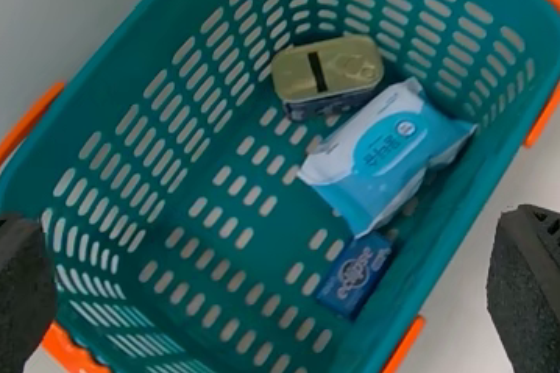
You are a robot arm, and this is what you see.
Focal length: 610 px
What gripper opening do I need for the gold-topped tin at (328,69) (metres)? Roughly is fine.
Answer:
~0.07m.
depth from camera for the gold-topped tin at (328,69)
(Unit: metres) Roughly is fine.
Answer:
~0.56m.
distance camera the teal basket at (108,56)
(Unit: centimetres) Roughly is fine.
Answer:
~40cm.
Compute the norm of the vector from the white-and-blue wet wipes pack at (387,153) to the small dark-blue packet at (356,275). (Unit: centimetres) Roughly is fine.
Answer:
~11cm.
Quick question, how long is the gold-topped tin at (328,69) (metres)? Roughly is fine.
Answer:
~0.10m.
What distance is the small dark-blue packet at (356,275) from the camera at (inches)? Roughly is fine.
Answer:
~20in.
